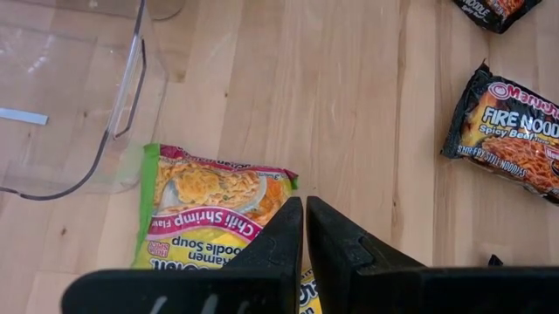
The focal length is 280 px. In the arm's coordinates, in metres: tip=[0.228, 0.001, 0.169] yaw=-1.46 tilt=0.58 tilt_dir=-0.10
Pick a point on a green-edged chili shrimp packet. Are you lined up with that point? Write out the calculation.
Green-edged chili shrimp packet: at (210, 209)
Going straight down, the gripper lands at: (268, 216)
Gap right in the picture ≈ -0.053 m
Gap up in the picture ≈ 0.005 m
Picture right, in the arm's axes = (cos(yaw), sin(yaw)) = (cos(-1.46), sin(-1.46)) = (0.111, -0.994)
Picture up, in the arm's axes = (-sin(yaw), cos(yaw)) = (0.994, 0.111)
Move = gap right * picture right + gap up * picture up = -0.053 * (0.111, -0.994) + 0.005 * (0.994, 0.111) = (-0.001, 0.053) m
Goal = tip + move = (0.228, 0.001) + (-0.001, 0.053) = (0.227, 0.054) m
Distance to move = sqrt((-0.001)^2 + 0.053^2) = 0.053 m
Lined up (within 0.02 m)? 0.053 >= 0.02, so no
